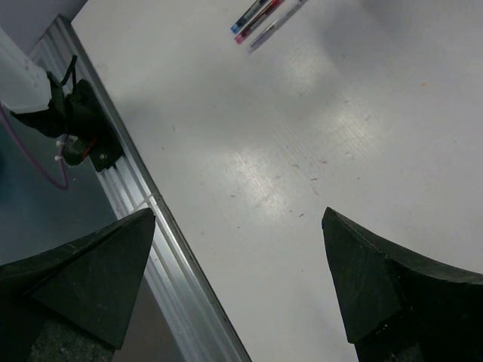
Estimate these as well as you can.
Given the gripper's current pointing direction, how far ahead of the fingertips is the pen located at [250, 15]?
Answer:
around 0.416 meters
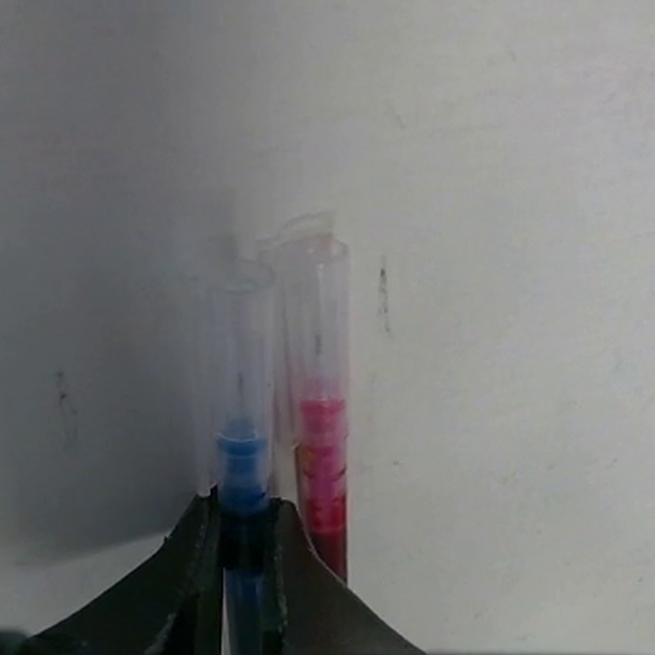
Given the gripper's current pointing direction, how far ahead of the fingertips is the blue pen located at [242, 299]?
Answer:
around 0.017 meters
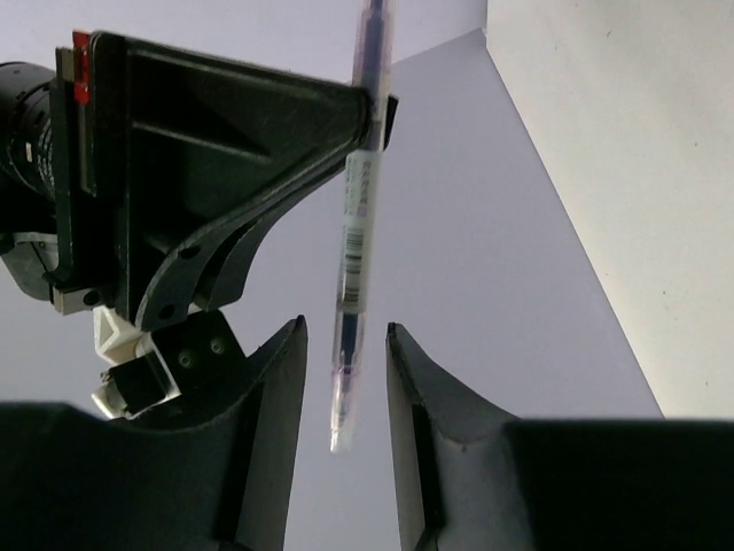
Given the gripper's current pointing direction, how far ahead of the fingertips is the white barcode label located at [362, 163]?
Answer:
around 0.019 meters
